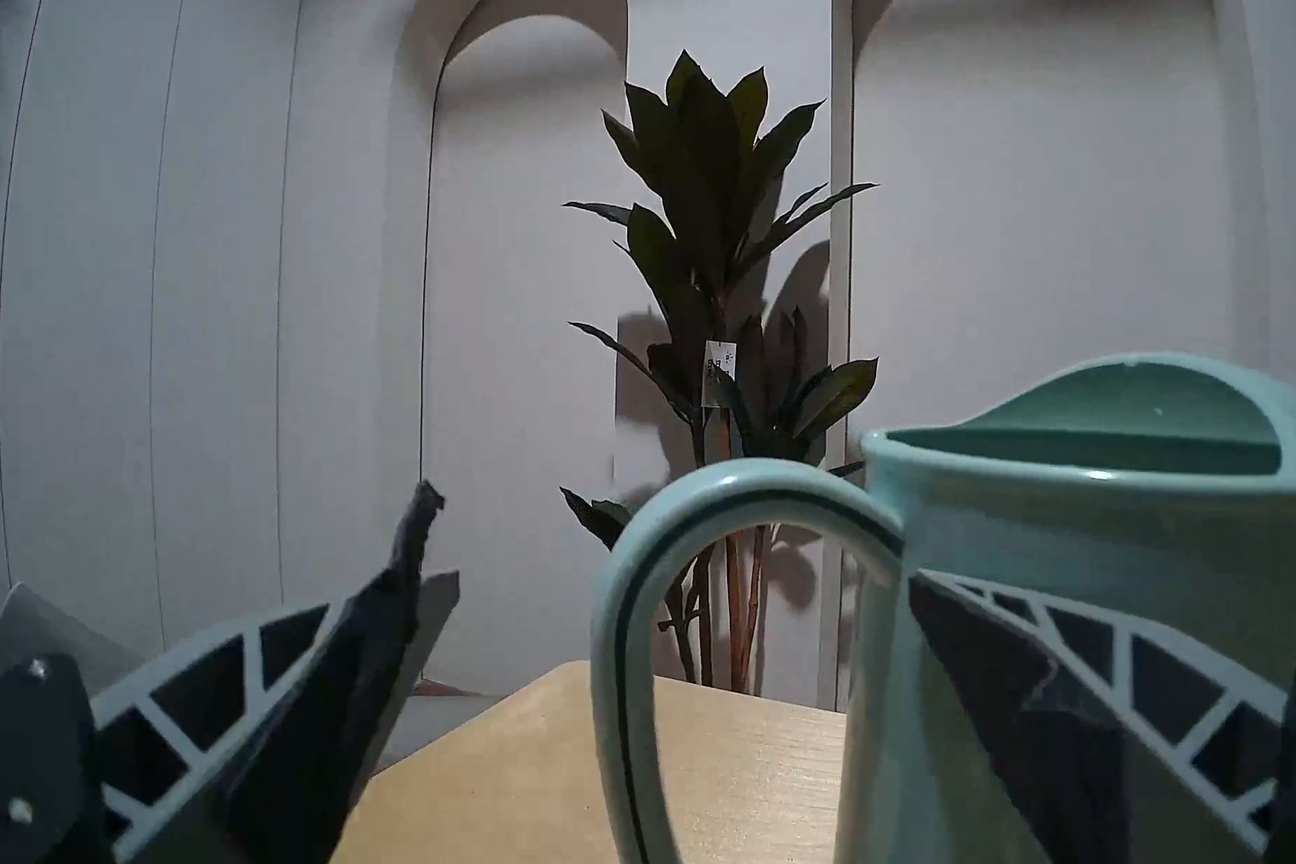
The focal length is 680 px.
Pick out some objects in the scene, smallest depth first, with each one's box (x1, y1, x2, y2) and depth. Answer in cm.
1. green leafy plant: [567, 53, 872, 465]; 117.6 cm
2. potted green plant: [563, 53, 875, 690]; 117.8 cm

